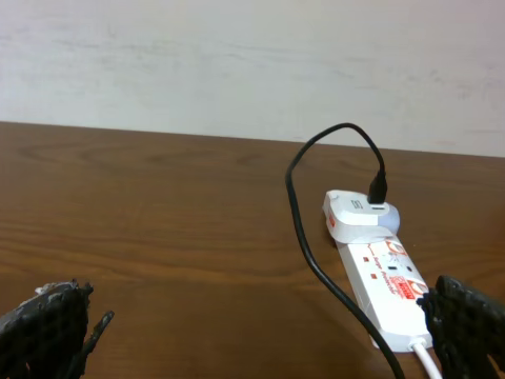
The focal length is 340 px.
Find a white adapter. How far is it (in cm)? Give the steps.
Position in the image: (362, 222)
Edge pixels: (352, 192), (413, 348)
Size in the image = sqrt((413 - 352)^2 + (348 - 192)^2) = 168 px
Actual size ≈ 15.5 cm
Distance = focal length * actual size / size in the image = 340 * 15.5 / 168 = 31.4 cm
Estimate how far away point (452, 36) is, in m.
0.546
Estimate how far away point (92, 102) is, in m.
0.590
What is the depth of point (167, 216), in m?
0.402
